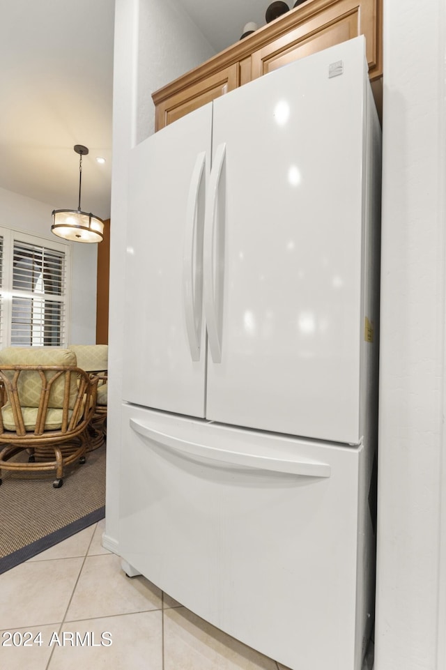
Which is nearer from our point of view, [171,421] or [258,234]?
[258,234]

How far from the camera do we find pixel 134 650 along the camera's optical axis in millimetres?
1036

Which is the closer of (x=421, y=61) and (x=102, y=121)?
(x=421, y=61)

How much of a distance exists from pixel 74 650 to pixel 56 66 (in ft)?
11.0

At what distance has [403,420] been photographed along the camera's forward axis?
833 mm

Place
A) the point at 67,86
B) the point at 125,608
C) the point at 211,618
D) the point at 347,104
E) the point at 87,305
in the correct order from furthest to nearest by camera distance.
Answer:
1. the point at 87,305
2. the point at 67,86
3. the point at 125,608
4. the point at 211,618
5. the point at 347,104

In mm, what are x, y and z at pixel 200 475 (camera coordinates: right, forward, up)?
(-70, 992, -434)

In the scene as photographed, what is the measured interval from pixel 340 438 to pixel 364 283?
382 mm

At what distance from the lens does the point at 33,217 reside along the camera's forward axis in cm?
466

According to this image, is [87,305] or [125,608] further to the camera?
[87,305]

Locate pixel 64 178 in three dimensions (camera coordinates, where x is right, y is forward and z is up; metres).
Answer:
(-1.98, 4.00, 1.95)

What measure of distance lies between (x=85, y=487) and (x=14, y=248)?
3695 millimetres

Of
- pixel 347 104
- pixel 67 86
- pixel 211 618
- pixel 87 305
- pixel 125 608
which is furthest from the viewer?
pixel 87 305

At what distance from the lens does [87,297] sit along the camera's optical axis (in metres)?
5.25

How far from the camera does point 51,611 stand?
46.8 inches

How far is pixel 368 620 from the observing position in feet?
3.08

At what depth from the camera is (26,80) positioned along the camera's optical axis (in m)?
2.48

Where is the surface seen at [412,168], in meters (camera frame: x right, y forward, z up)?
(0.50, 0.84, 0.44)

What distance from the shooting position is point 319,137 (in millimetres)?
823

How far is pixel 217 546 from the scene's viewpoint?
0.96 meters

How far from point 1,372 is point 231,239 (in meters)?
2.10

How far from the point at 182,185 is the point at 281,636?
1368 millimetres

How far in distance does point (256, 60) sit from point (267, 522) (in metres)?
1.58
